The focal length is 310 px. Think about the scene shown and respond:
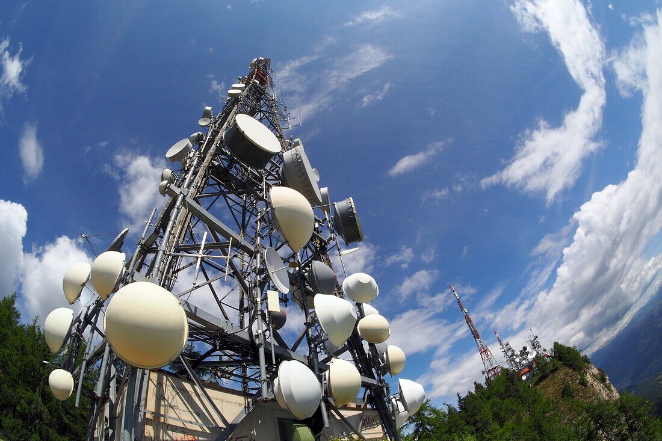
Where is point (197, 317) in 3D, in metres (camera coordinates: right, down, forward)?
(-3.77, 2.75, 8.86)

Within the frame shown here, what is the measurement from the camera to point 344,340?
1058 centimetres

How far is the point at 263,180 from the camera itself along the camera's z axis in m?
13.8

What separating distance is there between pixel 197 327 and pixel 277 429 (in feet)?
13.8

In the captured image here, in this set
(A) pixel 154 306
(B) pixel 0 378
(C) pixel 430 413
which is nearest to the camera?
(A) pixel 154 306

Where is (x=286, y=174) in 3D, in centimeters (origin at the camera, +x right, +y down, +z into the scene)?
(-210, -214, 1473)

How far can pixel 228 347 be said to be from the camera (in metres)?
10.6

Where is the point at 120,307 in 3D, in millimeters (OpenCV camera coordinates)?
(-3388, 1392, 5051)

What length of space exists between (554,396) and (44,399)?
74.9 meters

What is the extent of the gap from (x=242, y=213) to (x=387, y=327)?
27.5 ft

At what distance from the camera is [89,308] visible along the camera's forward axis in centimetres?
1030

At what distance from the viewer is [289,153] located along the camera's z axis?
1479cm

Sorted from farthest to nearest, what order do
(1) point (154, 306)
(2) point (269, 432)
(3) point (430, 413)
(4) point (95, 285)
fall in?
(3) point (430, 413) → (2) point (269, 432) → (4) point (95, 285) → (1) point (154, 306)

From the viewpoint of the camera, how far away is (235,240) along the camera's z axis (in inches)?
476

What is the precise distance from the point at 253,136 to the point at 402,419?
13.9 m

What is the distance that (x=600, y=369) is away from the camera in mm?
66375

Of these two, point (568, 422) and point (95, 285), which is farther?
point (568, 422)

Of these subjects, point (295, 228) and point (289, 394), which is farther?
point (295, 228)

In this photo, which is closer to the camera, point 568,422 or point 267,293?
point 267,293

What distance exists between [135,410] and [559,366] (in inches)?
3203

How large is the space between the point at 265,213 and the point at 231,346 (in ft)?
17.4

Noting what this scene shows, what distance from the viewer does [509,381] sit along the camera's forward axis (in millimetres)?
63438

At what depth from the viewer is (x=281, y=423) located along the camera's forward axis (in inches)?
404
